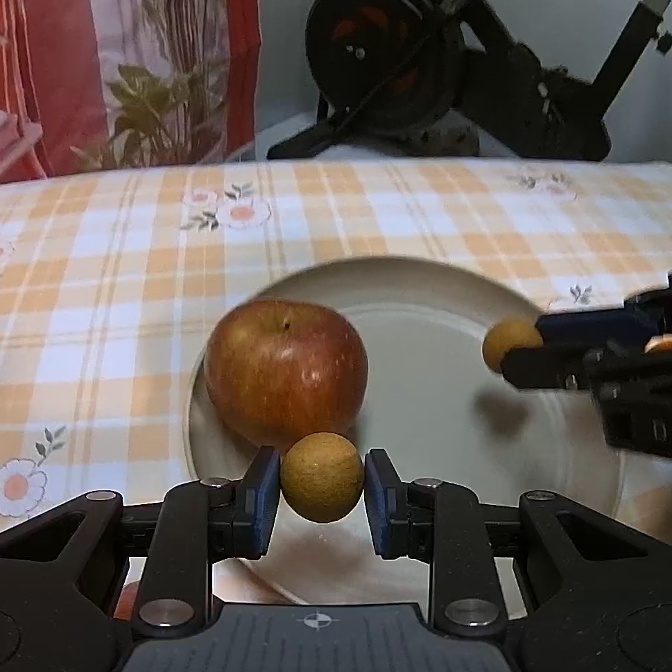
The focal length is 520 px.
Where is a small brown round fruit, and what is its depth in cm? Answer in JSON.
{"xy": [320, 473], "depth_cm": 14.0}
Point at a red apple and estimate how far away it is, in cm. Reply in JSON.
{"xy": [285, 369], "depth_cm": 18.6}
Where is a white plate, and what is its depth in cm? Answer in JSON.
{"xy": [442, 417], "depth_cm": 24.0}
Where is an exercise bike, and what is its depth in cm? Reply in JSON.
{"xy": [392, 63], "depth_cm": 116.7}
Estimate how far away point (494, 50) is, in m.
1.01
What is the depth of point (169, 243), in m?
0.33
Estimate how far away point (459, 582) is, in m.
0.07
